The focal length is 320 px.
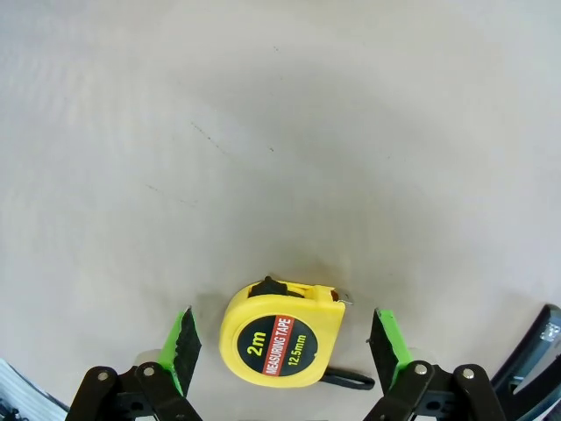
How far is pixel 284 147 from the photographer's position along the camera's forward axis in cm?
13.9

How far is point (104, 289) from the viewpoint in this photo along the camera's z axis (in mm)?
164

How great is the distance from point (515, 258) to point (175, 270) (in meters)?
0.20

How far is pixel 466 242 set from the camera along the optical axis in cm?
15.1

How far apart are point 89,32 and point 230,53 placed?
0.08m

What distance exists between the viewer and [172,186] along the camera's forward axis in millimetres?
146

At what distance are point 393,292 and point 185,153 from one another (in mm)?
127

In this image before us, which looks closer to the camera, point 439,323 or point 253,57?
point 253,57

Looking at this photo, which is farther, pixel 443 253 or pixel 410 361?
pixel 443 253

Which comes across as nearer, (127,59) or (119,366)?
(127,59)

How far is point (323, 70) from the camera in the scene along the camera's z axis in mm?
129

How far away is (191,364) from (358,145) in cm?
12.3

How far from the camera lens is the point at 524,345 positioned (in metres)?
0.17

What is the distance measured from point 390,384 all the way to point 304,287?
2.52 inches

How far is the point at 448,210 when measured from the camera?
0.15 metres

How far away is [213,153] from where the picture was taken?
0.14 metres

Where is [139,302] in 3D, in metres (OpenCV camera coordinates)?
(-0.080, 0.048, 0.165)

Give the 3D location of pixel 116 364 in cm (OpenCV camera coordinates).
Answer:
(-11.2, 10.0, 18.2)

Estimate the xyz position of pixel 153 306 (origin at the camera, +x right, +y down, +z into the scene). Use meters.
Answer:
(-0.071, 0.050, 0.166)

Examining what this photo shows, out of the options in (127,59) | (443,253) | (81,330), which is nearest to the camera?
(127,59)

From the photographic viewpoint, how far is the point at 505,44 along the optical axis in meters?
0.12

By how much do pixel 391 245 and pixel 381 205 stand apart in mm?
21

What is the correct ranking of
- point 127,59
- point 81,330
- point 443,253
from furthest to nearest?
point 81,330 → point 443,253 → point 127,59
